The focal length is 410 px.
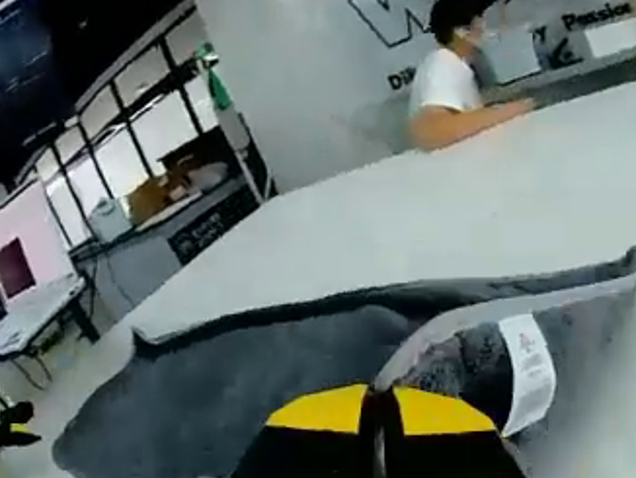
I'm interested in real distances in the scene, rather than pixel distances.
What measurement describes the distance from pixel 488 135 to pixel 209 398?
0.874 m

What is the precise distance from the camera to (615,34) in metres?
1.599

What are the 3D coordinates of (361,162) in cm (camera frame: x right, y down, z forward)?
(31.0, -54.0, 288.3)

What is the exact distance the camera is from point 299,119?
2897mm

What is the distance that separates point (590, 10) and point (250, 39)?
8.039 feet

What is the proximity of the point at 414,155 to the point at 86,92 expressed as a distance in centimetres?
489.7

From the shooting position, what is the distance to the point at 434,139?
1044mm

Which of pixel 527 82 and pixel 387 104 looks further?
pixel 387 104

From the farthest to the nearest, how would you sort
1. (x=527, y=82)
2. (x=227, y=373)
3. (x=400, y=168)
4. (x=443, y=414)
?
(x=527, y=82) > (x=400, y=168) > (x=227, y=373) > (x=443, y=414)

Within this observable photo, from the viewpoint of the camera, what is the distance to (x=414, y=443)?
0.082 meters

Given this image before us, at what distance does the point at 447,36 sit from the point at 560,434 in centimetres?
132.2

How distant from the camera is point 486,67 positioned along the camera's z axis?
1850mm

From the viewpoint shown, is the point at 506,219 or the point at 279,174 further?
the point at 279,174

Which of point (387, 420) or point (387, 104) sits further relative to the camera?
point (387, 104)

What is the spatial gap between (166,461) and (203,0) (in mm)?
3239

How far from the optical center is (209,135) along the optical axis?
3.572m

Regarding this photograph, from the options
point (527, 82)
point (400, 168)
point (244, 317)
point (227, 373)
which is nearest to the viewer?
point (227, 373)

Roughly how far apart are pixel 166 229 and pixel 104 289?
38.36 inches

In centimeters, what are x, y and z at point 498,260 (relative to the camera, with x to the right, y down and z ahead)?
(20.2, 2.8, 43.3)

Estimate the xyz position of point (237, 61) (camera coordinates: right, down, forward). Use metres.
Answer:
(-0.647, -1.312, 2.862)

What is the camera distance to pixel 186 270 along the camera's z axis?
1025 mm

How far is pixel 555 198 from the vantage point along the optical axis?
1.612 ft

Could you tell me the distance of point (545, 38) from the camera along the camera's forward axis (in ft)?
7.120
